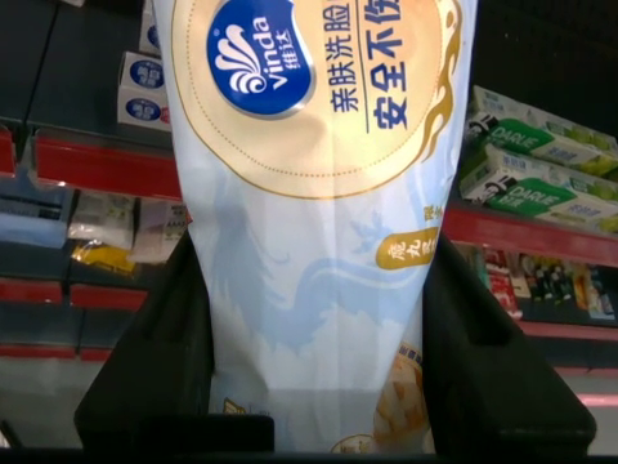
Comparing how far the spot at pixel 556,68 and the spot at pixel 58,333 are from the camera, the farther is the spot at pixel 58,333.
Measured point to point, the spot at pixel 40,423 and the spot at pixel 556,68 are 1.271 m apart.
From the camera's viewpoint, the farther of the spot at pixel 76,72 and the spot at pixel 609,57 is the spot at pixel 609,57.
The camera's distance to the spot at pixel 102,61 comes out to 0.352 m.
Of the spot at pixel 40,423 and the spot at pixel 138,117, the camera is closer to the spot at pixel 138,117.
